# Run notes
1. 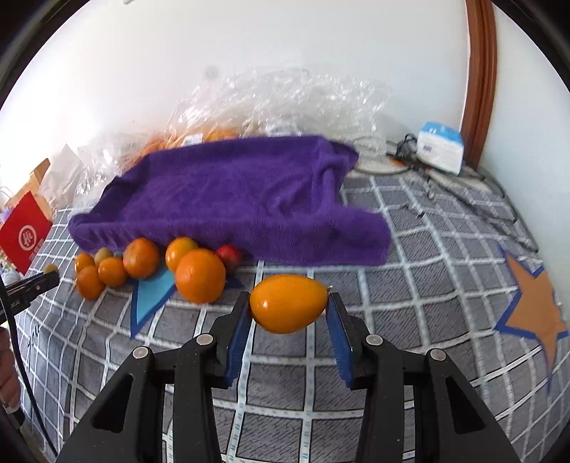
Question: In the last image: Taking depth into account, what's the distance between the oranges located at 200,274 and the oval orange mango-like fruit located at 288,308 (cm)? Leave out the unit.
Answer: 7.8

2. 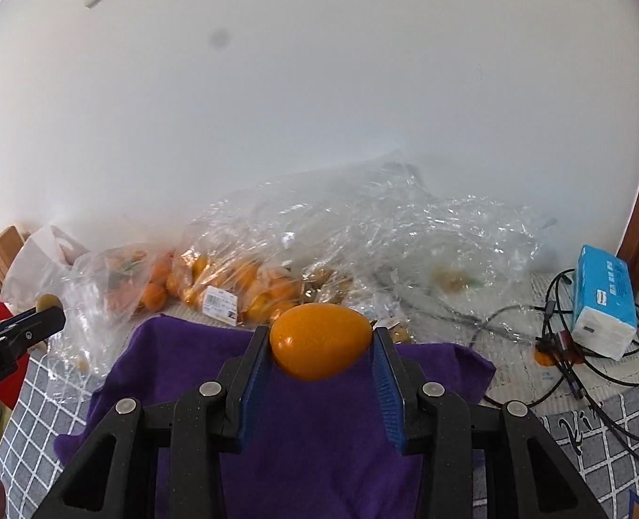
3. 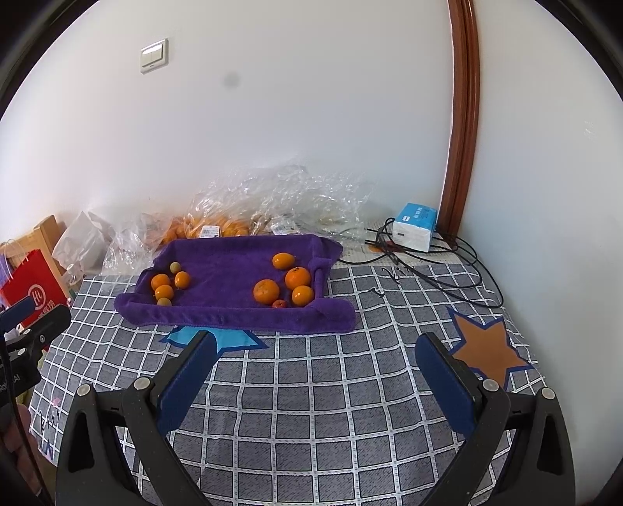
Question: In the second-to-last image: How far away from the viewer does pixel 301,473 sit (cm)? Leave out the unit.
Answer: 18.7

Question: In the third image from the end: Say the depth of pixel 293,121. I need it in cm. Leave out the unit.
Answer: 34.2

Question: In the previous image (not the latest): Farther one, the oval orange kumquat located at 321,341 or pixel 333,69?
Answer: pixel 333,69

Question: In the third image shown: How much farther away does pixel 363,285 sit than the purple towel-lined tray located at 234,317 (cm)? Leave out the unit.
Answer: 8.5

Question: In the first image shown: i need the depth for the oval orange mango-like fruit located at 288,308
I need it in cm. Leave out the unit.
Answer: 10.1

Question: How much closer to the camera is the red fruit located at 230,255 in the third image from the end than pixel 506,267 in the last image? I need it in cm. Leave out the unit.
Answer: 23.6

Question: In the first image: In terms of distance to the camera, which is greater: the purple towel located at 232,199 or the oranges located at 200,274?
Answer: purple towel

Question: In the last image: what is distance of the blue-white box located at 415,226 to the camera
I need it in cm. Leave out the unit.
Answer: 48.3

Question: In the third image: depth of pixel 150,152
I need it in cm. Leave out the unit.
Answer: 49.5

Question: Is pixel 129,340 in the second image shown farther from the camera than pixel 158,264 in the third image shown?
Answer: no

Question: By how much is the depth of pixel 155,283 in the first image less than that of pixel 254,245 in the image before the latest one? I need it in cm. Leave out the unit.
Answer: 16.3

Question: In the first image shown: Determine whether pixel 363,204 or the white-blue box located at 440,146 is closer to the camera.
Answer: pixel 363,204

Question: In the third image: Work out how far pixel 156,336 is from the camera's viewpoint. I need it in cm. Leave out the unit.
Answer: 31.1

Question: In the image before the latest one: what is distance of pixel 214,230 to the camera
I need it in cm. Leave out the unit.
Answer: 33.9

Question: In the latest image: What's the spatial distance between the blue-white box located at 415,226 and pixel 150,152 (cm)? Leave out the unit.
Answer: 71.3

